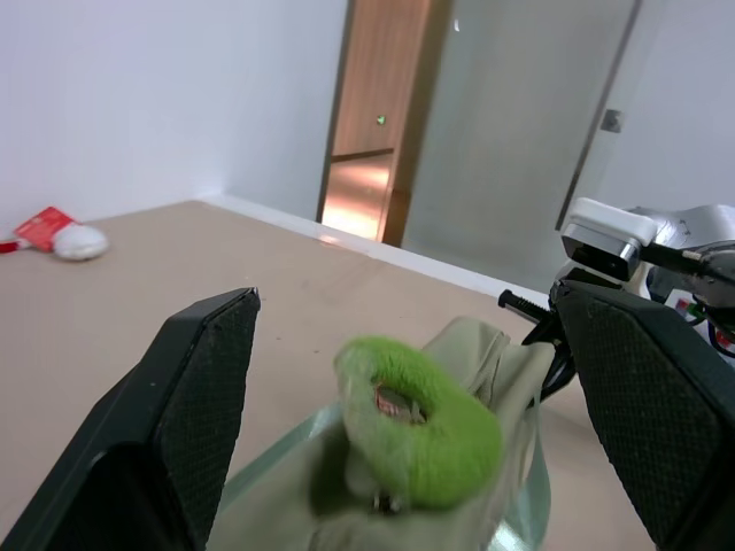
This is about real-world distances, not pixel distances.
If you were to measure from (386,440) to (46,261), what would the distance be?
1.832 feet

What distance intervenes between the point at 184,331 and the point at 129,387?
14 millimetres

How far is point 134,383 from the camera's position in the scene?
0.064 metres

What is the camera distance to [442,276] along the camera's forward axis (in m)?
0.761

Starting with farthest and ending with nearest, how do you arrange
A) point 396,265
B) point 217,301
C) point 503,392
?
point 396,265 > point 503,392 > point 217,301

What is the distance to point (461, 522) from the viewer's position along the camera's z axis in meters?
0.142

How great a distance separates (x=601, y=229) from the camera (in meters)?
0.259

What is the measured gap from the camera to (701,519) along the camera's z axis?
0.200 feet

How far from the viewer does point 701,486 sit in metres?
0.060

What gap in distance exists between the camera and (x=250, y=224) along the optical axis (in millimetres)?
804

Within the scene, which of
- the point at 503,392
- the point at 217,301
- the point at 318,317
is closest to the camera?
the point at 217,301

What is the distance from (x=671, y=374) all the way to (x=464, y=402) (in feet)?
0.389

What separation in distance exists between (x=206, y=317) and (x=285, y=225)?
2.533 ft

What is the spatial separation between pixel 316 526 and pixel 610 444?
0.363 ft

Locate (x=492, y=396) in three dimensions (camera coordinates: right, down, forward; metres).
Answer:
(0.059, 0.060, 0.223)

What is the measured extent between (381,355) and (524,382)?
8.8 cm

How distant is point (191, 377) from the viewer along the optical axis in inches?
2.67

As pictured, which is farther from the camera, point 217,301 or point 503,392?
point 503,392

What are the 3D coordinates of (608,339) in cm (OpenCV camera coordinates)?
(4.2, 1.2, 8.1)

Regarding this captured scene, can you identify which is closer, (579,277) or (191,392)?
(191,392)

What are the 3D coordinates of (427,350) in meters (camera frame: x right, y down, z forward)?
(0.031, 0.042, 0.252)

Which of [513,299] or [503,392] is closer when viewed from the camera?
[503,392]

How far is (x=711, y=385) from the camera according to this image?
61 millimetres
